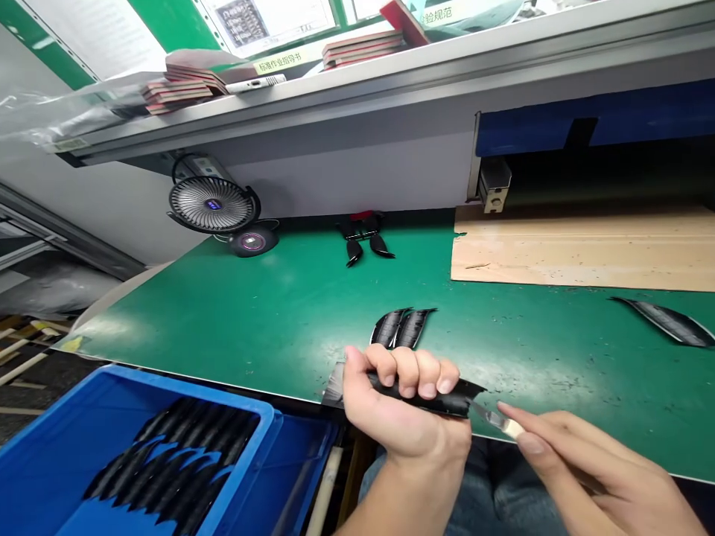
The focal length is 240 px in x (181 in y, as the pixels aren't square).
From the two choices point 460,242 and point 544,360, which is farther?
point 460,242

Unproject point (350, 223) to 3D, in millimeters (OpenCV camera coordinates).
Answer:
(-18, -175, 702)

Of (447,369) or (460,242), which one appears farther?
(460,242)

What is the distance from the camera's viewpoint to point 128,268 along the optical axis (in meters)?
1.751

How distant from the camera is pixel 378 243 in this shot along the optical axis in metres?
0.566

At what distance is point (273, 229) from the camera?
0.817m

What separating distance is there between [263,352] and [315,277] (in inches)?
8.69

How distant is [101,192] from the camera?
1.695 metres

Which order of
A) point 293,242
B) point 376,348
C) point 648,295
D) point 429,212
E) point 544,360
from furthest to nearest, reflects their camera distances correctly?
point 293,242
point 429,212
point 648,295
point 544,360
point 376,348

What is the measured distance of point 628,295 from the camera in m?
0.335

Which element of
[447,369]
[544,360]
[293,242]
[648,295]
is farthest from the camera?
[293,242]

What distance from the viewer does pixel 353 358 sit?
0.615 ft

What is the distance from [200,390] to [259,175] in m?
0.714

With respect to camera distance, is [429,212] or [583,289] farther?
[429,212]

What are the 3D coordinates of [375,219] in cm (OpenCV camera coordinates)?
(5.4, -18.9, 68.8)

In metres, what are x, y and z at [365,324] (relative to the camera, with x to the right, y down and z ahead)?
(0.014, 0.129, 0.408)

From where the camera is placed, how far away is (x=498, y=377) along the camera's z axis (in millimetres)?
293

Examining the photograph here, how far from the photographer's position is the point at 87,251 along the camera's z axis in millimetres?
1739

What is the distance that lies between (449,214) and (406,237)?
15.9 centimetres

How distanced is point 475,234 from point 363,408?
1.691 feet

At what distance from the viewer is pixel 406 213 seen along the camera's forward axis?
2.187ft

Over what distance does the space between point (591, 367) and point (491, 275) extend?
0.710ft

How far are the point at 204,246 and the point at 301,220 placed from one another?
0.331 m
